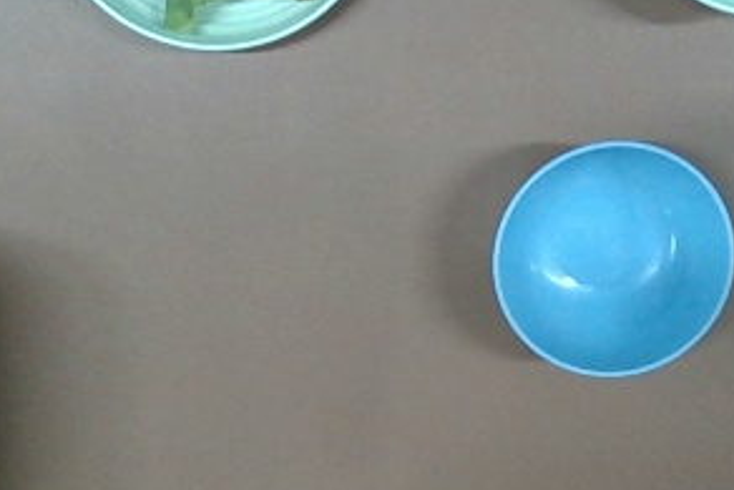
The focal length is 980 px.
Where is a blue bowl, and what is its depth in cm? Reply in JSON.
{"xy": [617, 242], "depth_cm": 58.4}
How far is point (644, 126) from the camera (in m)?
0.59
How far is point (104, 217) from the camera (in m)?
0.60
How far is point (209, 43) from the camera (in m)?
0.57
